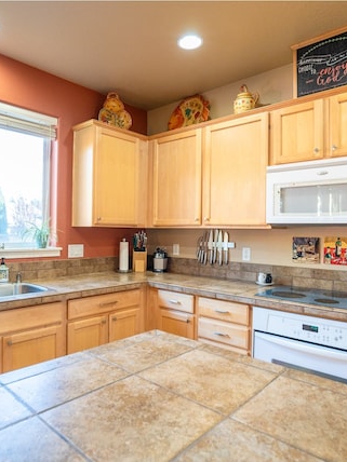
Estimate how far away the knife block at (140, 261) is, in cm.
331.1
